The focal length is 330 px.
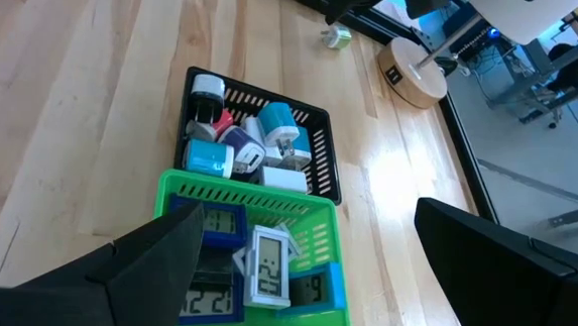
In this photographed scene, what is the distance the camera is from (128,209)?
0.863ft

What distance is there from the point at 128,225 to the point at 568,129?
5046 mm

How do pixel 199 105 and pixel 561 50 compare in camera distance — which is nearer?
pixel 199 105

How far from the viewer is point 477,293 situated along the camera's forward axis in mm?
80

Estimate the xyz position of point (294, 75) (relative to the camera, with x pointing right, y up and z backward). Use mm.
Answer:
(7, 120, -451)

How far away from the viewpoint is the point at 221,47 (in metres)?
0.405

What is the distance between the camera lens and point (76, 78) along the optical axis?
11.49 inches

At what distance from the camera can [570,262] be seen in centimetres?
6.4

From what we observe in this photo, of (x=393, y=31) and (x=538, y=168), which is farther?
(x=538, y=168)

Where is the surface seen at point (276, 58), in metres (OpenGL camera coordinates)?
(-0.017, 0.143, -0.450)

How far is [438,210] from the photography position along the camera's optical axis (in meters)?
0.096

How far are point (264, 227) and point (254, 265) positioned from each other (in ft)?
0.111

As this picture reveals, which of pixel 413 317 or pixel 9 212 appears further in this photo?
pixel 413 317

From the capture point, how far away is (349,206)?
1.276ft

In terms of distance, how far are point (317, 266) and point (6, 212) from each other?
225mm

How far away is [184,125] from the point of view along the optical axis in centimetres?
27.1

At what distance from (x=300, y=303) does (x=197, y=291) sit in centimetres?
8.2
